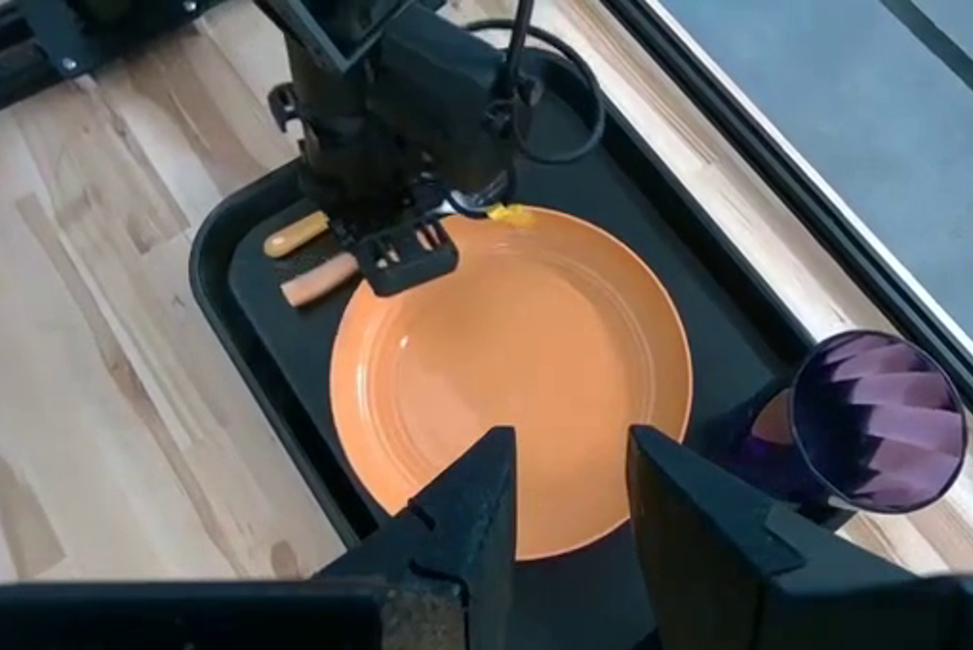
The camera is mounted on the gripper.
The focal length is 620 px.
Query: fingertips to the purple cup at (x=871, y=429), forward component along the gripper's axis only?
(a) 8 inches (b) 4 inches (c) 5 inches
Result: (a)
Query: From the jaws, how far left or right is the purple cup at (x=871, y=429)?
(a) left 7 inches (b) right 7 inches
Result: (b)
